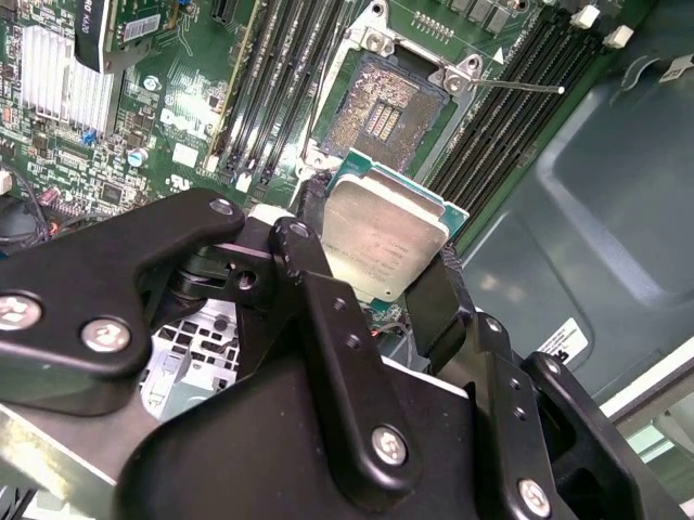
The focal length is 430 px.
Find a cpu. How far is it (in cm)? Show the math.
Pixel: (385, 233)
Endpoints: (324, 204), (428, 264)
Size in the image = √((428 − 324)² + (264 − 204)²) = 120 px
Actual size ≈ 4.3 cm
Distance = focal length × actual size / size in the image = 430 × 4.3 / 120 = 15.4 cm
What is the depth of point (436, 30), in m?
0.212
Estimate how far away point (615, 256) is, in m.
0.178
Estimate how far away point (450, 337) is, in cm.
12.8
